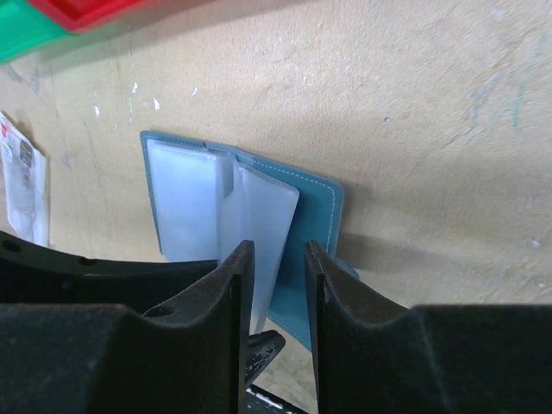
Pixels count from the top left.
What's the camera depth reading for the surface at (60, 275)? Answer in a sentence.
=> As far as I can tell, the surface at (60, 275) is 155 mm from the camera.
Determine whether the surface at (297, 365) is located at a distance greater than 100 mm from the camera. (yes/no)
=> Yes
what is distance of the surface at (53, 21) to the camera
Answer in a sentence.
=> Looking through the camera, the surface at (53, 21) is about 186 mm away.
How far is the surface at (278, 85) from where the picture was taken? Answer in a sentence.
=> In this image, the depth of the surface at (278, 85) is roughly 173 mm.
